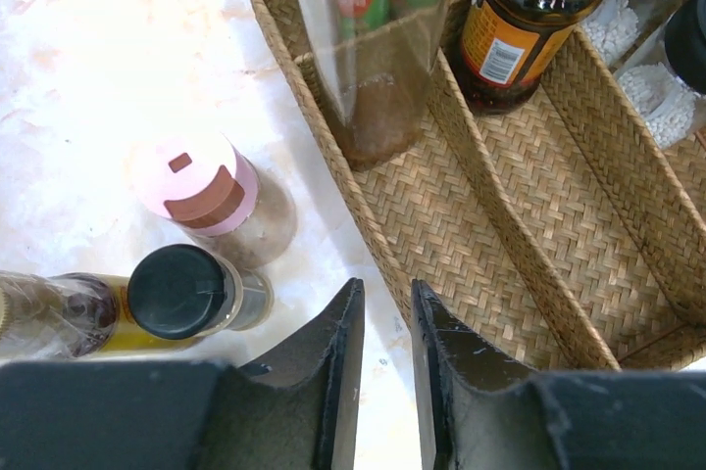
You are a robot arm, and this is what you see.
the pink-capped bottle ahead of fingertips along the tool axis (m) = 0.054
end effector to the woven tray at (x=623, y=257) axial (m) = 0.096
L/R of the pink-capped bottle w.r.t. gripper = left
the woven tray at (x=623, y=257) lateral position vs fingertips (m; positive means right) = +0.164
